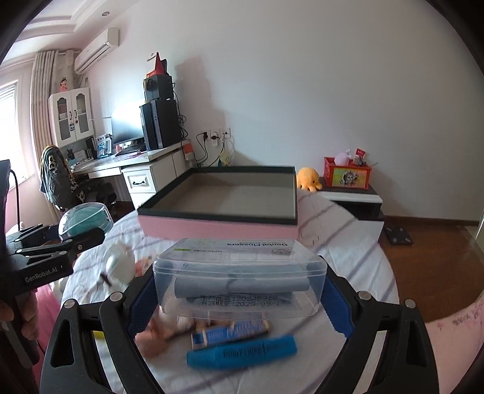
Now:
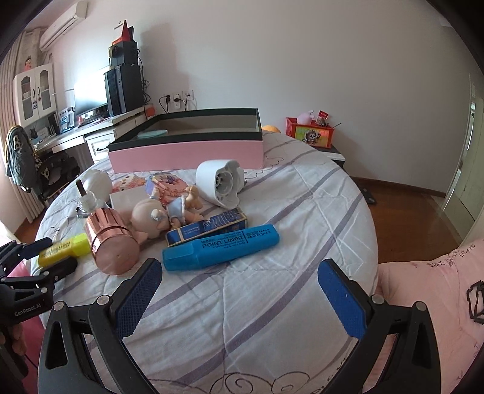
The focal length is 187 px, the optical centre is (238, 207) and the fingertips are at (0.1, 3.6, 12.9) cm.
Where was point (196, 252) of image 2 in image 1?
[217, 359]
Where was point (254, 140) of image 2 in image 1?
[289, 225]
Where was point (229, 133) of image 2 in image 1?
[263, 218]
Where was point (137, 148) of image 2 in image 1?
[167, 219]
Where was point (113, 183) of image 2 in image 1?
[138, 260]
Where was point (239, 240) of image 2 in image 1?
[258, 352]
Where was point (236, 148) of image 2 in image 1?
[269, 233]
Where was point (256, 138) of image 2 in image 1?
[291, 223]
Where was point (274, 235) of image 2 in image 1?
[293, 348]
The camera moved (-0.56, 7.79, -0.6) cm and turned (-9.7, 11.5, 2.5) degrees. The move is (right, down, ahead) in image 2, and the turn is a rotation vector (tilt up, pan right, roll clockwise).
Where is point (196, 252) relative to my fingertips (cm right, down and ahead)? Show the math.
Match in image 1: (217, 359)
Lens distortion: too large to triangulate
Depth ≈ 14.5 cm
Right of the camera ≈ -3.4 cm
Down from the camera ≈ 3.6 cm
Offset = (right, down, depth) - fingertips = (-3.4, 3.6, 14.5) - (0.1, 3.6, 12.9) = (-3.5, 0.0, 1.6) cm
Would closing now pinch that exact spot? no
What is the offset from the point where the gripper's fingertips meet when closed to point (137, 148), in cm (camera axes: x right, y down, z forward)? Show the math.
Match in image 1: (167, 219)
Lens distortion: too large to triangulate
Depth ≈ 27.2 cm
Right of the camera ≈ -17.1 cm
Down from the camera ≈ -10.0 cm
Offset = (right, down, depth) - fingertips = (-17.1, -10.0, 27.2) - (0.1, 3.6, 12.9) = (-17.2, -13.6, 14.3) cm
Would closing now pinch that exact spot? no
